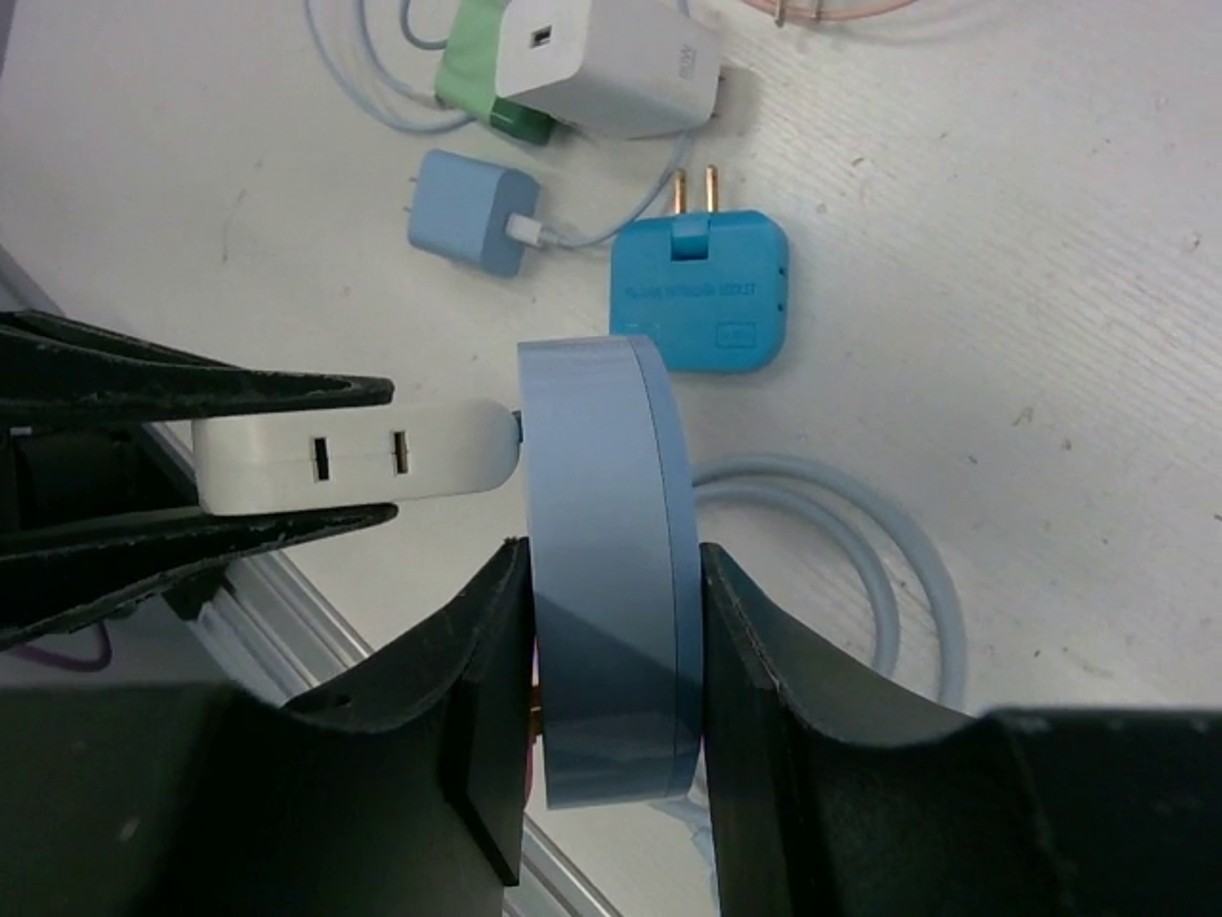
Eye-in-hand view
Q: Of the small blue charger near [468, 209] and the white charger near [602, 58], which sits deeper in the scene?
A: small blue charger
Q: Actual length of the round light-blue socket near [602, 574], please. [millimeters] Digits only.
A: 85
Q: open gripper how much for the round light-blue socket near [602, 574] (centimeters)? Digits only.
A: 2.6
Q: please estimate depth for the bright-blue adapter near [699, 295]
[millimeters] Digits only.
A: 267
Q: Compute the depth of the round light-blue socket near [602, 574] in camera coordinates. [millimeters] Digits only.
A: 120
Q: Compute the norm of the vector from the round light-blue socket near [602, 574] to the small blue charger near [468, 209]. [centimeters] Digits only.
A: 22.1
